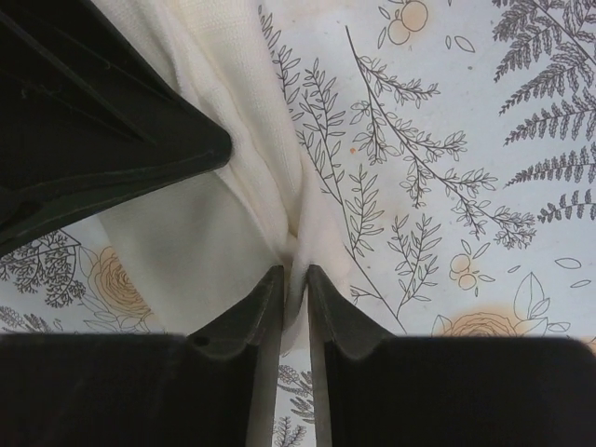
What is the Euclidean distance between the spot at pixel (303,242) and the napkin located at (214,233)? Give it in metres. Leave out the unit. 0.036
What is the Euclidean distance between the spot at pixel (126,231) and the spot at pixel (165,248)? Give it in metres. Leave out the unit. 0.017
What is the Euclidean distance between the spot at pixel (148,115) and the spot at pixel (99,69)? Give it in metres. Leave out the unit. 0.017
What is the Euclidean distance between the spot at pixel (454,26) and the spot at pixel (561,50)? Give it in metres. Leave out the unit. 0.042
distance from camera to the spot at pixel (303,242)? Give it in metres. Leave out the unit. 0.143
